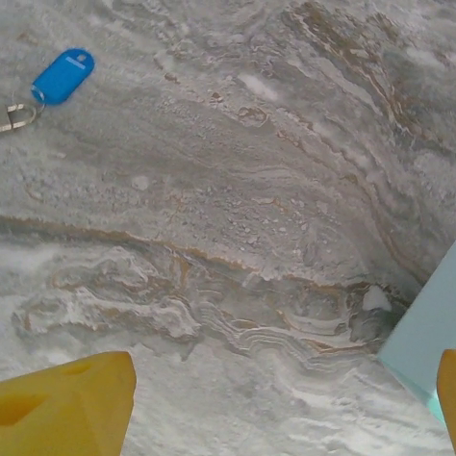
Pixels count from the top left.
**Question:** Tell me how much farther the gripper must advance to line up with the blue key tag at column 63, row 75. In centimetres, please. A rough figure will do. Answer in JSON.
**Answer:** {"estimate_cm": 20}

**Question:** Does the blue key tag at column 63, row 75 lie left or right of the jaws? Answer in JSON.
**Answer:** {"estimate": "left"}

